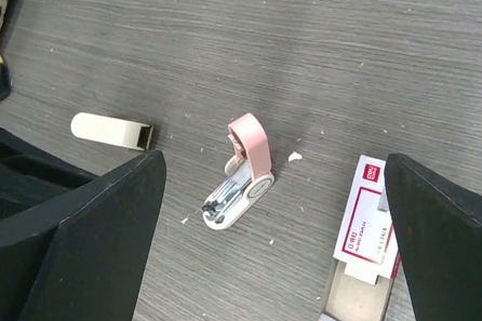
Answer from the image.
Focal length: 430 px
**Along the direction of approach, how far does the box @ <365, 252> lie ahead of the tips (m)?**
0.019 meters

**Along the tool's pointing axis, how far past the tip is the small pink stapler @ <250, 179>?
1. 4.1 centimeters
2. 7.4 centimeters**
2

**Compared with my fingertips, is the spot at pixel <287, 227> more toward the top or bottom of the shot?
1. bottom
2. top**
1

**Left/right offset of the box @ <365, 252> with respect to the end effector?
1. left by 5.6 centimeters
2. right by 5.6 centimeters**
2

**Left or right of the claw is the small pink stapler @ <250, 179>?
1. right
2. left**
2

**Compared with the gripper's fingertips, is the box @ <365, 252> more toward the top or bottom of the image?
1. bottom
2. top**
1

